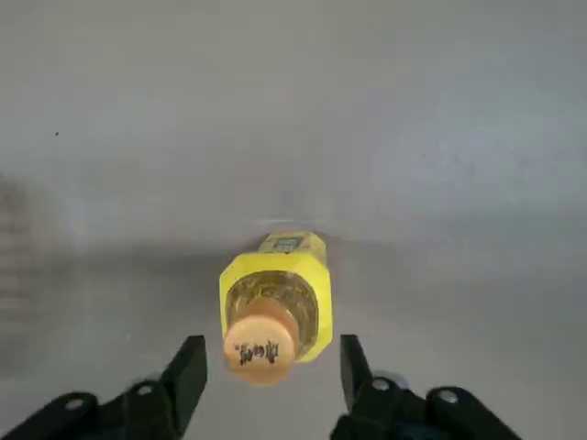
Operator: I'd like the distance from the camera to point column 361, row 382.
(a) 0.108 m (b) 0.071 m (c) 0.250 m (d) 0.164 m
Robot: a
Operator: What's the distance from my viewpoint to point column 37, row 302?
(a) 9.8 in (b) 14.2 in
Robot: b
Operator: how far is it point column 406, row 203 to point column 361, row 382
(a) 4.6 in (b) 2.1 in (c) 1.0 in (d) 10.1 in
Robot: d
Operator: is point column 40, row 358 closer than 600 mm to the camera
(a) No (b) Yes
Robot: b
